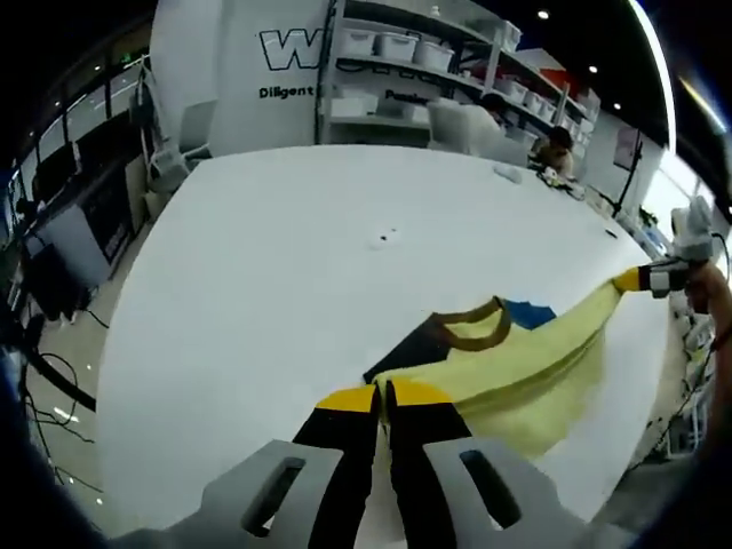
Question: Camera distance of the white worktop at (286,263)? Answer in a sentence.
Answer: The white worktop at (286,263) has a depth from the camera of 34.0 cm.

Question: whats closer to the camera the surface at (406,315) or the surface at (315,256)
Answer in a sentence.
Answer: Of the surface at (406,315) and the surface at (315,256), the shallower in depth is the surface at (406,315).

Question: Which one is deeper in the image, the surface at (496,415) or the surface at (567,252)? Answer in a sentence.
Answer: In terms of distance to the camera, between the surface at (567,252) and the surface at (496,415) the larger belongs to the surface at (567,252).

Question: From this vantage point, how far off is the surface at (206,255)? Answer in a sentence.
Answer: Seen from the camera, the surface at (206,255) lies at a depth of 32.9 cm.

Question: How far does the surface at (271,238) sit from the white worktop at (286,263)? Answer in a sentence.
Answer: distance from the white worktop at (286,263) to the surface at (271,238) is roughly 7.1 cm

